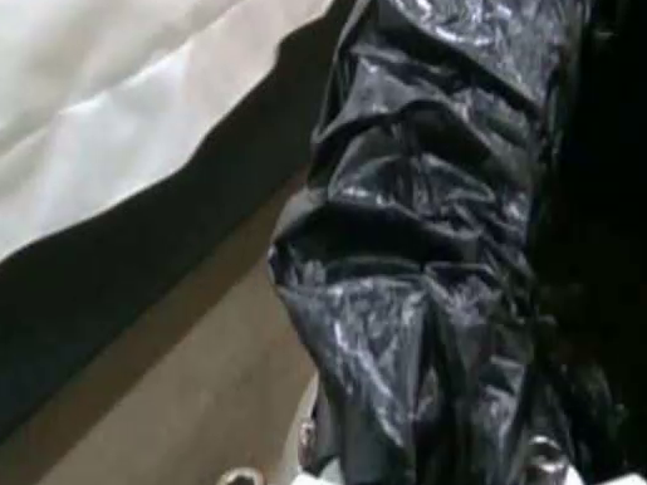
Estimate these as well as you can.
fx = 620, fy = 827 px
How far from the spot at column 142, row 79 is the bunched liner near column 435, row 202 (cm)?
approx. 19.5 cm
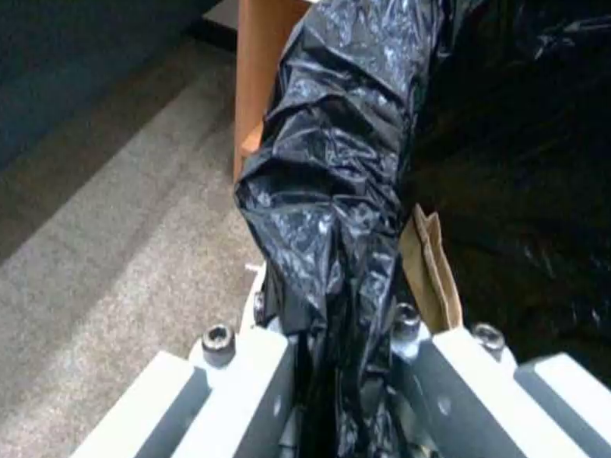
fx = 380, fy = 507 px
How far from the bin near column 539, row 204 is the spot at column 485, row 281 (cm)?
approx. 4.3 cm
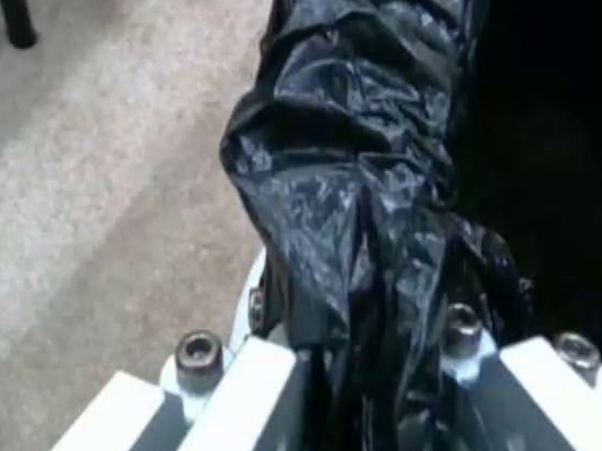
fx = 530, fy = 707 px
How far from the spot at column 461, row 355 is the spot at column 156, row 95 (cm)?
approx. 48.9 cm
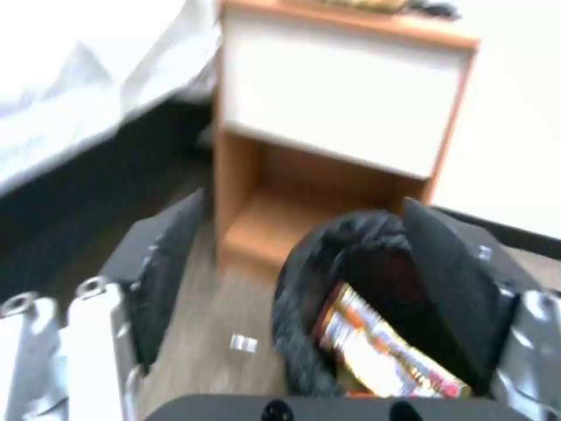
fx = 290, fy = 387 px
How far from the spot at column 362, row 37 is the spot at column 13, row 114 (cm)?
approx. 38.8 cm
